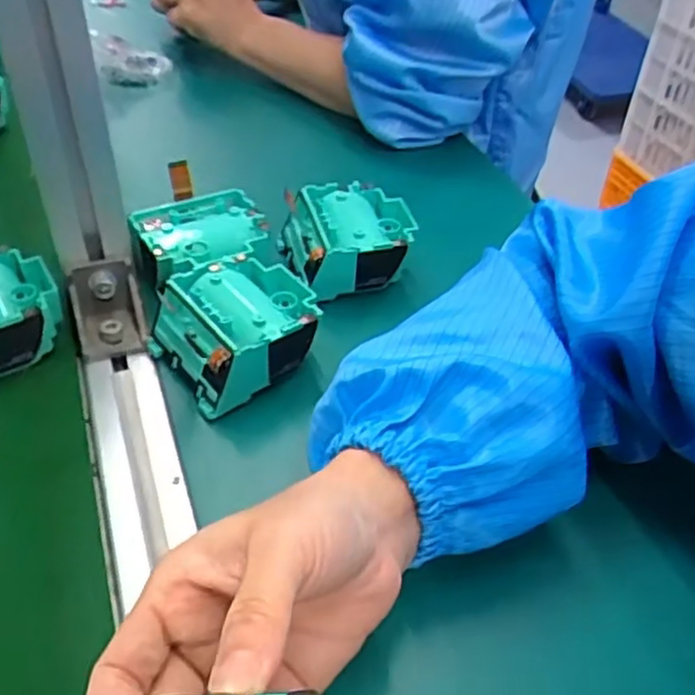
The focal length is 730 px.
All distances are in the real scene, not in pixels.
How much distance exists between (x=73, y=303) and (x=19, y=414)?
0.228ft

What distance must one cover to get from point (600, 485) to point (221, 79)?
1.721 ft

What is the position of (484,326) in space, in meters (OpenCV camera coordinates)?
(0.063, -0.010, 0.332)

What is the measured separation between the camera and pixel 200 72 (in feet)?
2.306

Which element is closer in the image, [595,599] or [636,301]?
[636,301]

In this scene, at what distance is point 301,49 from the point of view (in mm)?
650

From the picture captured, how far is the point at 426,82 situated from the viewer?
1.814 ft

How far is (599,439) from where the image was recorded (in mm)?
340

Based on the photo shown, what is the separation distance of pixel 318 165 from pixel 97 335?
0.972 feet

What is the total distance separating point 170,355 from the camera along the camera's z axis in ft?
1.317

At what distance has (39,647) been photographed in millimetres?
305

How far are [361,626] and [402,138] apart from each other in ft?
1.445

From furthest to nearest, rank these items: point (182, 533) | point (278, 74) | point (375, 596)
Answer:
point (278, 74)
point (182, 533)
point (375, 596)

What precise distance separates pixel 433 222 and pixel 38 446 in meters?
0.327

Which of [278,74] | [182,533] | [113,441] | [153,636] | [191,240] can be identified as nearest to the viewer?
[153,636]

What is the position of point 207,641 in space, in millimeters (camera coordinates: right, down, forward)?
(-44, 93, 230)

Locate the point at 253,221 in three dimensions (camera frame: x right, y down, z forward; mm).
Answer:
(-58, -77, 447)

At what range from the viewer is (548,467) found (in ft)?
0.967

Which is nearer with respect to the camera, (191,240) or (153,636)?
(153,636)

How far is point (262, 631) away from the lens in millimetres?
199

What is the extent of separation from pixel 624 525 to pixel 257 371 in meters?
0.195

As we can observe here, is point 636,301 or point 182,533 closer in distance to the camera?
point 636,301

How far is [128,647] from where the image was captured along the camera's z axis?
0.219 metres
